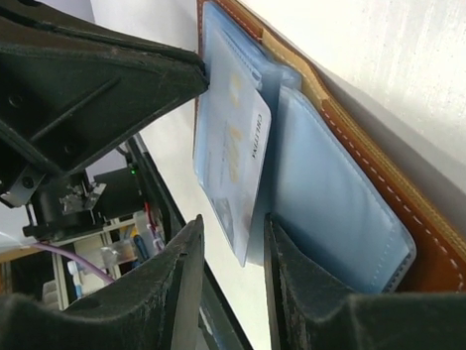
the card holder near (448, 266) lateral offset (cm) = 4.6 right
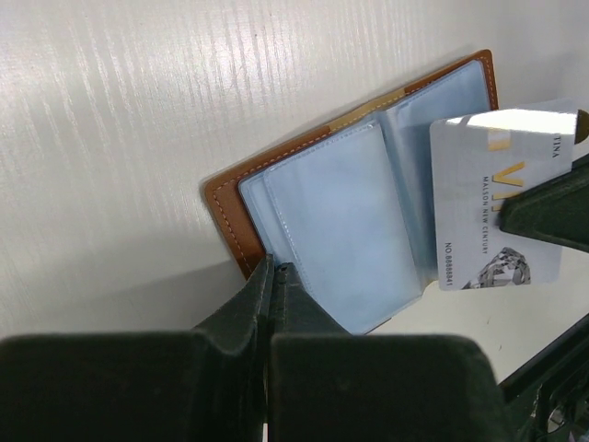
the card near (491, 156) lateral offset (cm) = 8.8 right
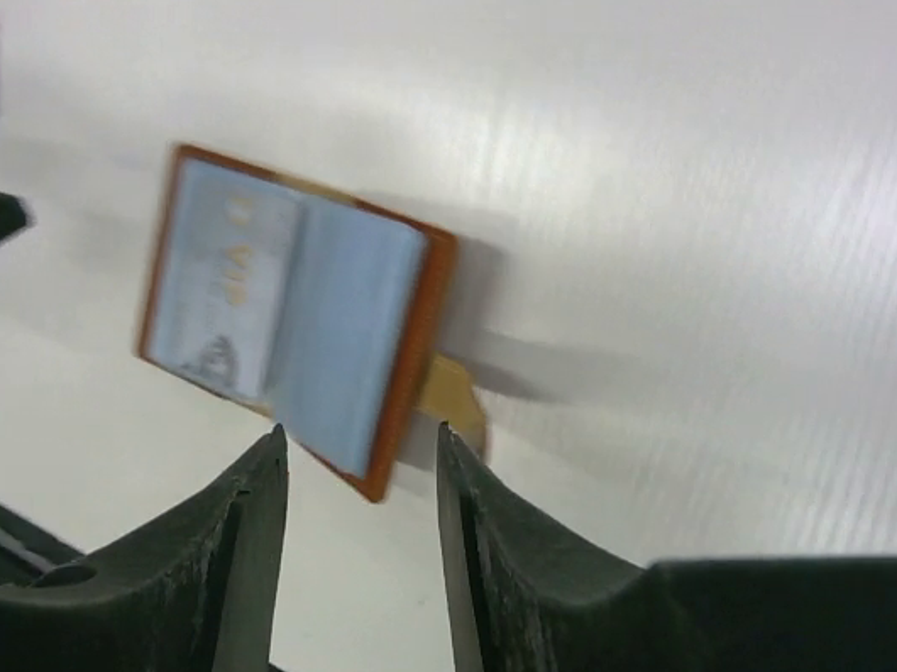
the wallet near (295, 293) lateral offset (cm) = 3.1 left
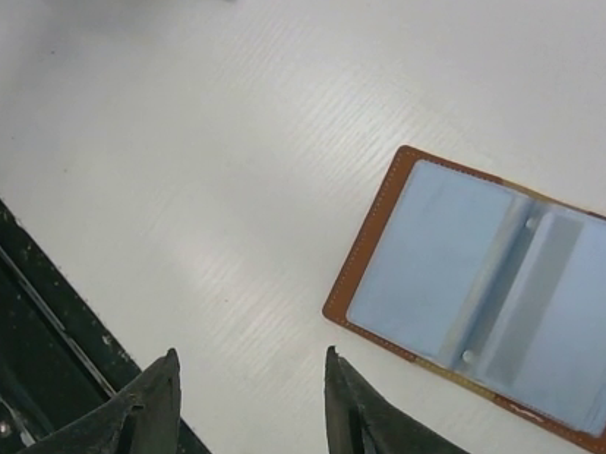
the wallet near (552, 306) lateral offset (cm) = 13.8 right
